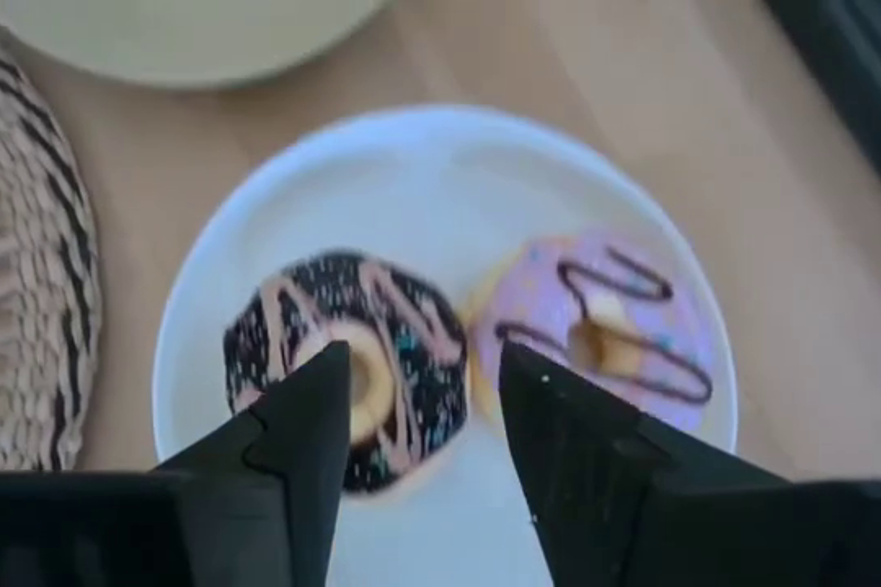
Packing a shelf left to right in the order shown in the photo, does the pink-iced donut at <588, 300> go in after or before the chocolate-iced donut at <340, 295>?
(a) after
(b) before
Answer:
a
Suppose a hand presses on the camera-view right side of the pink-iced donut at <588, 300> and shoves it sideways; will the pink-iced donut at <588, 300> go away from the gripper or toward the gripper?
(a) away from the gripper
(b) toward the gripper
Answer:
b
